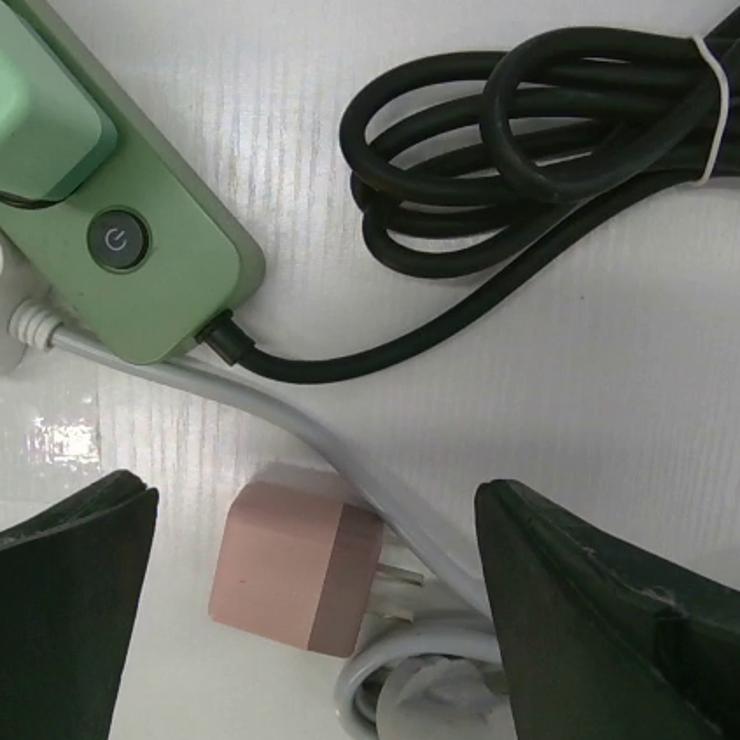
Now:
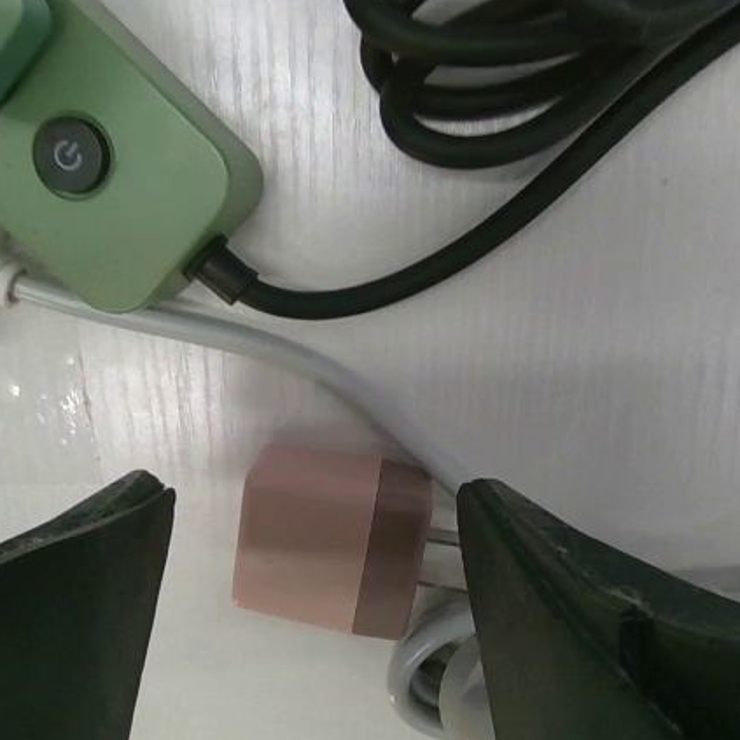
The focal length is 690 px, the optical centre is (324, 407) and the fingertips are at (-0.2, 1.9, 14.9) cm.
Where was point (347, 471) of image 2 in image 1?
[313, 511]
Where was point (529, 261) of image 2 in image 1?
[474, 350]
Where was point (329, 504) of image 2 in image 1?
[296, 537]
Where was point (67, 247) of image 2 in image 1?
[105, 309]
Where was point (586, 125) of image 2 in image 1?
[520, 252]
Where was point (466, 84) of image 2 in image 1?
[430, 211]
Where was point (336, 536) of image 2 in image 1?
[300, 564]
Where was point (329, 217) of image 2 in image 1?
[316, 302]
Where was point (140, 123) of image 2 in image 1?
[176, 219]
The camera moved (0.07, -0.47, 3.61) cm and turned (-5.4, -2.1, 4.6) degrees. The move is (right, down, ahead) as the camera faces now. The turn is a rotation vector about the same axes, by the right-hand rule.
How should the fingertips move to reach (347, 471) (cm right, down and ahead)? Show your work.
Match in image 1: (313, 511)
Lens distortion: small
With the camera's turn undone = (313, 511) rotated by (5.4, 2.1, -4.6) degrees = (344, 445)
Shift in y = 445 − 471 = -26 px
Pixels from centre = 445 − 407 = 38 px
Depth = (focal length × move down − pixels from centre × move ahead) ÷ shift = (690 × (-0.47) − 38 × 3.61) ÷ (-26) = (-324.3 − 137.18) ÷ (-26) = -461.48 ÷ (-26) = 17.7 cm
Right of the camera = (x − centre x) × depth ÷ focal length = (347 − 324) × 17.7 ÷ 690 = 0.6 cm
Down from the camera = (y − centre y) × depth ÷ focal length = (471 − 407) × 17.7 ÷ 690 = 1.6 cm
Offset = (right, down, depth) − fingertips = (0.6, 1.6, 17.7) − (-0.2, 1.9, 14.9) = (0.8, -0.3, 2.8) cm
Would the fingertips close on that exact spot? no
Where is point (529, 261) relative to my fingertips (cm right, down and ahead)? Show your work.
Match in image 1: (474, 350)
Lens distortion: small
With the camera's turn undone = (474, 350) rotated by (5.4, 2.1, -4.6) degrees = (495, 270)
Shift in x = 495 − 529 = -34 px
Pixels from centre = 495 − 324 = 171 px
Depth = (focal length × move right − pixels from centre × move ahead) ÷ shift = (690 × 0.07 − 171 × 3.61) ÷ (-34) = (48.3 − 617.31) ÷ (-34) = -569.01 ÷ (-34) = 16.7 cm
Right of the camera = (x − centre x) × depth ÷ focal length = (529 − 324) × 16.7 ÷ 690 = 5.0 cm
Down from the camera = (y − centre y) × depth ÷ focal length = (261 − 407) × 16.7 ÷ 690 = -3.5 cm
Offset = (right, down, depth) − fingertips = (5.0, -3.5, 16.7) − (-0.2, 1.9, 14.9) = (5.2, -5.4, 1.8) cm
Would the fingertips close on that exact spot? no
